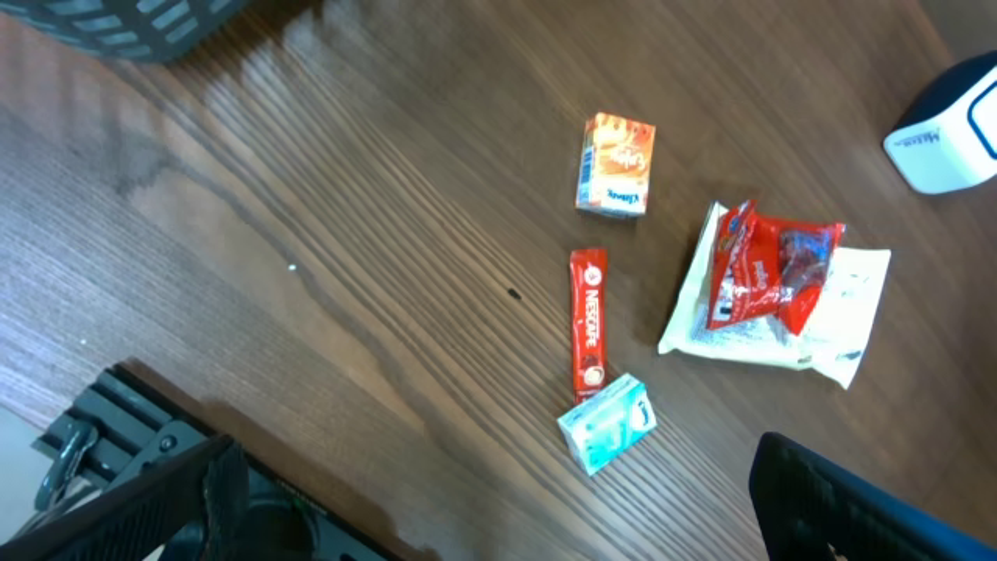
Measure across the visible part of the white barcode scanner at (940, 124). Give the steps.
Actual size ≈ 11.8 cm
Opposite edges: (940, 77), (940, 192)
Size in pixels = 192 - 77 = 115 px
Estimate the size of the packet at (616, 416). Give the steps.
Actual size ≈ 7.5 cm
Opposite edges: (570, 450), (646, 395)
Size in pixels = √((646 - 570)² + (450 - 395)²) = 94 px
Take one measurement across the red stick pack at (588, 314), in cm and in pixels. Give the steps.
Actual size ≈ 12.2 cm
Opposite edges: (588, 250), (588, 396)
Size in pixels = 396 - 250 = 146 px
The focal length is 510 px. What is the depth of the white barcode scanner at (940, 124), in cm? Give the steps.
Distance = focal length · actual size / size in pixels = 510 · 11.8 / 115 = 52.3 cm
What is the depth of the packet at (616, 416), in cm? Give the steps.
Distance = focal length · actual size / size in pixels = 510 · 7.5 / 94 = 40.7 cm
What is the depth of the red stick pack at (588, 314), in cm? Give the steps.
Distance = focal length · actual size / size in pixels = 510 · 12.2 / 146 = 42.6 cm
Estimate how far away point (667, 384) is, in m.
0.45
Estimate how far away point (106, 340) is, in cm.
32.7
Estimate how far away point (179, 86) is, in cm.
33.3
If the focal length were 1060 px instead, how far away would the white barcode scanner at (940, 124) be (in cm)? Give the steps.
Distance = focal length · actual size / size in pixels = 1060 · 11.8 / 115 = 108.8 cm
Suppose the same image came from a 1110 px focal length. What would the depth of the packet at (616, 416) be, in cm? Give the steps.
Distance = focal length · actual size / size in pixels = 1110 · 7.5 / 94 = 88.6 cm
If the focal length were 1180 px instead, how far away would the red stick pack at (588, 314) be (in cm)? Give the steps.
Distance = focal length · actual size / size in pixels = 1180 · 12.2 / 146 = 98.6 cm
